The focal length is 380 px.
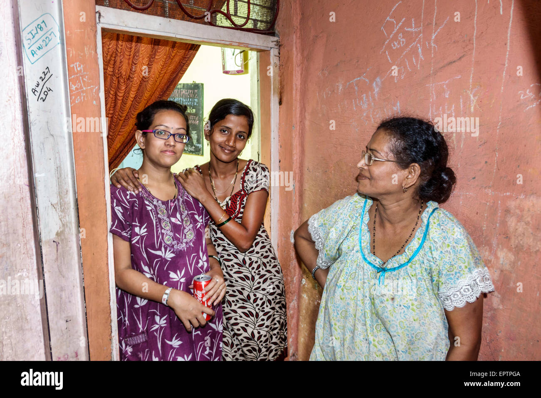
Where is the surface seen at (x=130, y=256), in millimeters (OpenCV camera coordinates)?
(-775, 318, 2080)

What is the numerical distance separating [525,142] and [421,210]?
51 centimetres

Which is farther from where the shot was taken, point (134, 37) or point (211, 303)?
point (134, 37)

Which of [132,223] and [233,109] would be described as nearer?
[132,223]

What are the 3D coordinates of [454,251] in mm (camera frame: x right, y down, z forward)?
(789, 226, 1620)

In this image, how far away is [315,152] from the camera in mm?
2861

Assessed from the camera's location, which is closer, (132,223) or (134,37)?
(132,223)

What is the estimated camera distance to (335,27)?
257cm

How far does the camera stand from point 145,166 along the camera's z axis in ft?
7.14

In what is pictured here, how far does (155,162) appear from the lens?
214cm

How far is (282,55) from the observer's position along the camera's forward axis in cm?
294

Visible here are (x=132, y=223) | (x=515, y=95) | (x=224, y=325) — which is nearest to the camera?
(x=515, y=95)

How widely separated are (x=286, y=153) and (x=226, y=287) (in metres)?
1.19

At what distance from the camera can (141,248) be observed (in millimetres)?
2053

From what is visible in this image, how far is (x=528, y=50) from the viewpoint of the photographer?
1.58 metres

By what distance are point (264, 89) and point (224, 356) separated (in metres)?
2.01

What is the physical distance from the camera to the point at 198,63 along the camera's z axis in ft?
17.7

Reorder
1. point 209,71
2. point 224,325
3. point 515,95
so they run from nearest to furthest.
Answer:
point 515,95 < point 224,325 < point 209,71

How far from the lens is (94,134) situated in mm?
2072

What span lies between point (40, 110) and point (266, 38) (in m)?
1.69

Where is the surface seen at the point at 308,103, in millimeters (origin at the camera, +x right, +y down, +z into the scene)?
(291, -726, 2879)

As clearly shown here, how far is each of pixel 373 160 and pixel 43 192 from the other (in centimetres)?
165

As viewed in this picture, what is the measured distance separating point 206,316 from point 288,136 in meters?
1.56
